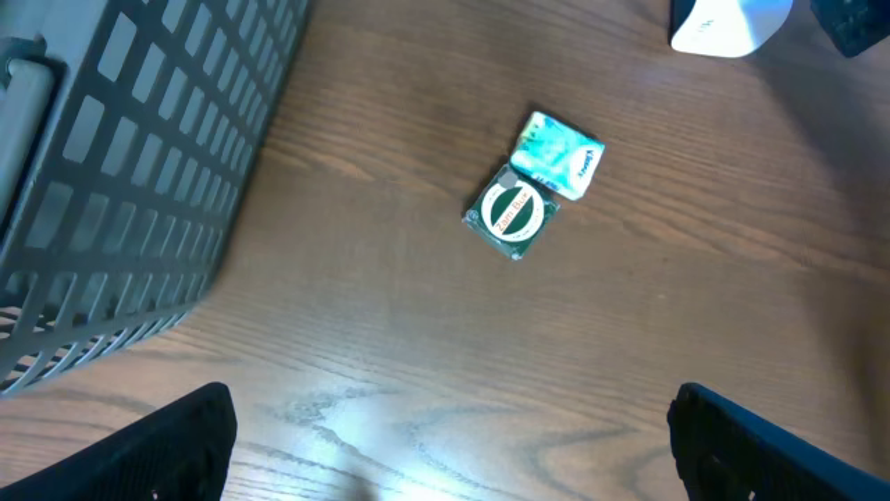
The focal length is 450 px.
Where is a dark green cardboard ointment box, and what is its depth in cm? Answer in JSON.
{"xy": [508, 216], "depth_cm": 40.0}
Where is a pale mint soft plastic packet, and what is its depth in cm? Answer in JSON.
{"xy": [558, 155], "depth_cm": 40.1}
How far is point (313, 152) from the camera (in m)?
0.417
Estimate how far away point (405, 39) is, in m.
0.434
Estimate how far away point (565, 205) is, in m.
0.433
